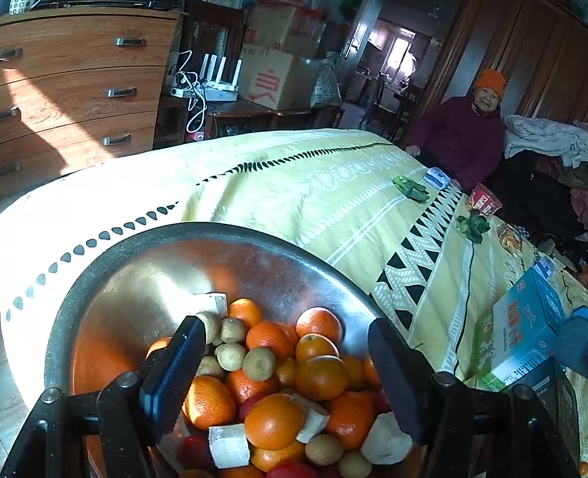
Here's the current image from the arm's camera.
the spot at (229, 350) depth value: 7.9 inches
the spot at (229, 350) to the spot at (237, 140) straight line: 19.6 inches
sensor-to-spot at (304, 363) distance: 7.7 inches
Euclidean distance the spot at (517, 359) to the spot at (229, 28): 69.8 inches
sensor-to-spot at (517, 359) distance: 10.0 inches
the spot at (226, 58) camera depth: 47.7 inches
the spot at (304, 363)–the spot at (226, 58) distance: 57.3 inches
